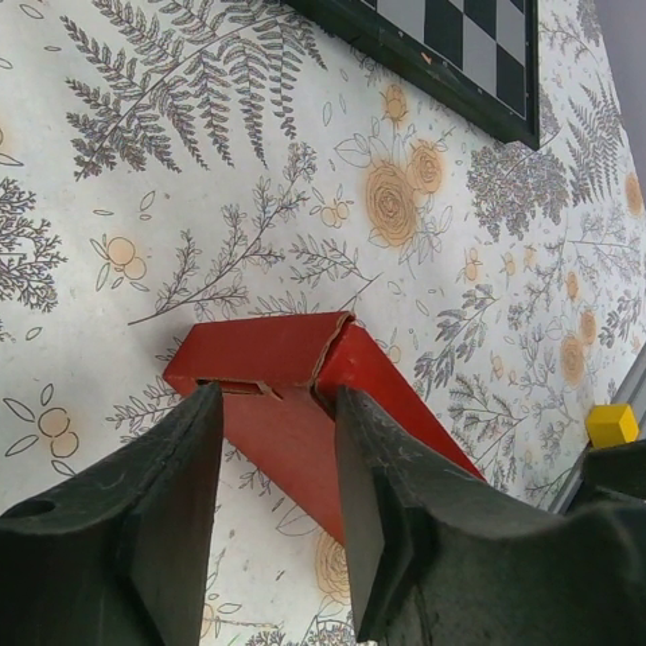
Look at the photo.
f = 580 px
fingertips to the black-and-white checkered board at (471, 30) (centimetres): 27.8
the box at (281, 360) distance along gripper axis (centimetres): 1.5
